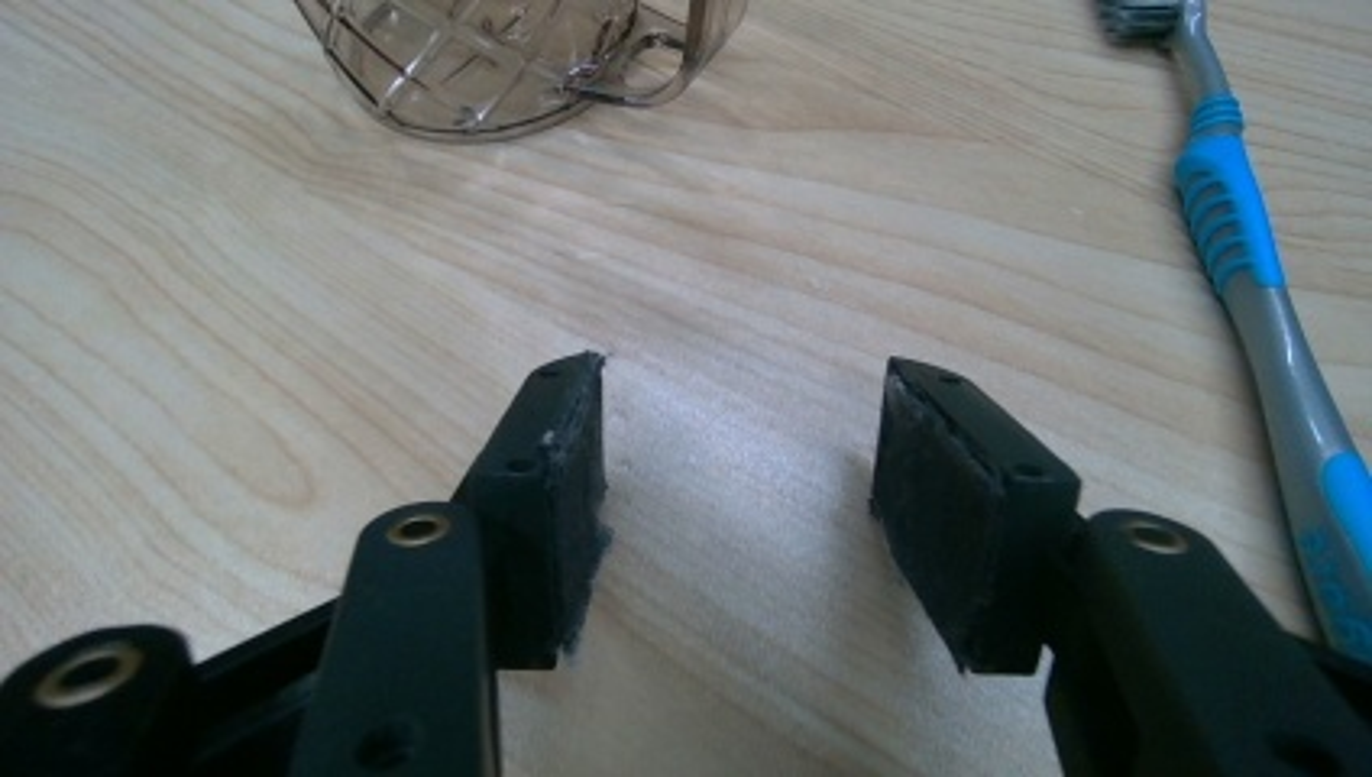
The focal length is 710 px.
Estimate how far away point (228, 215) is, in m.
0.142
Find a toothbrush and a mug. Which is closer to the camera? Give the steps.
Toothbrush: at (1321, 471), depth ~ 9.9 cm
Mug: at (464, 69), depth ~ 13.6 cm
Compare the depths: 9.9 < 13.6
Closer to the camera: toothbrush
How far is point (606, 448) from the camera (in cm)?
11.4
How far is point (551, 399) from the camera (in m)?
0.084
